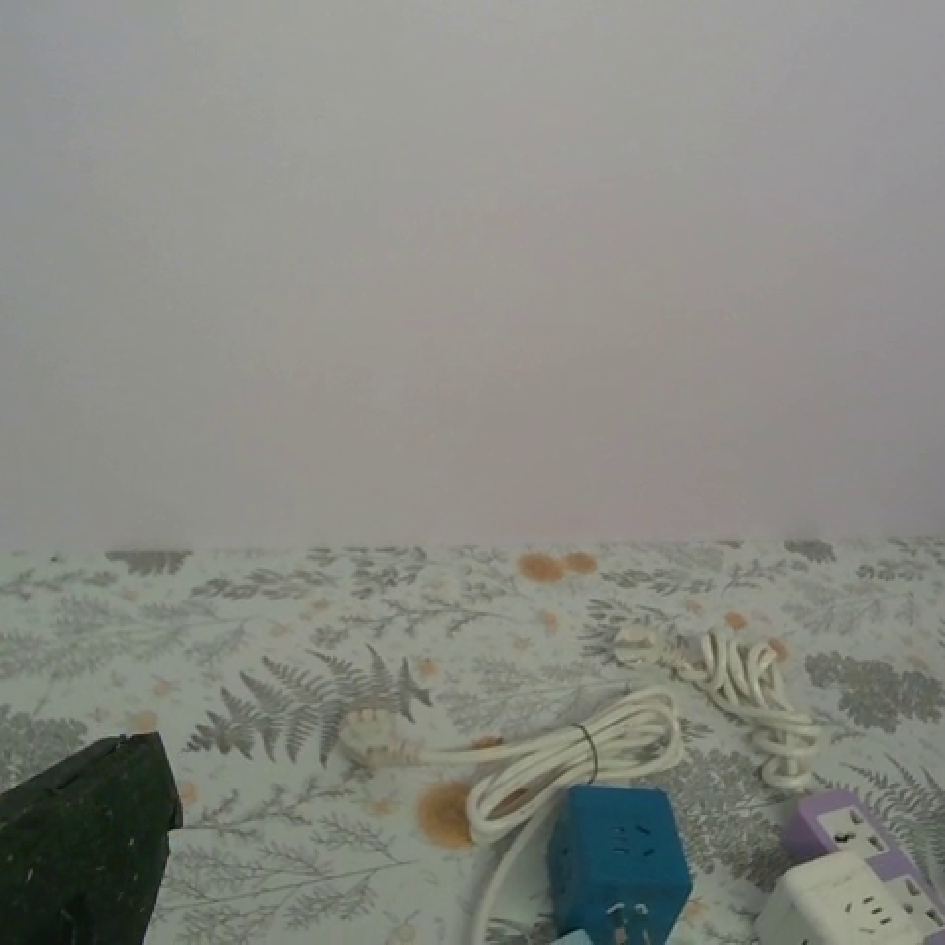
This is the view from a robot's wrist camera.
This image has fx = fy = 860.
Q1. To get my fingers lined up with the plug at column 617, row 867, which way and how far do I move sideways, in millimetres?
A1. right: 29

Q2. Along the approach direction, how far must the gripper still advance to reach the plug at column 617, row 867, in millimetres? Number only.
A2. 233

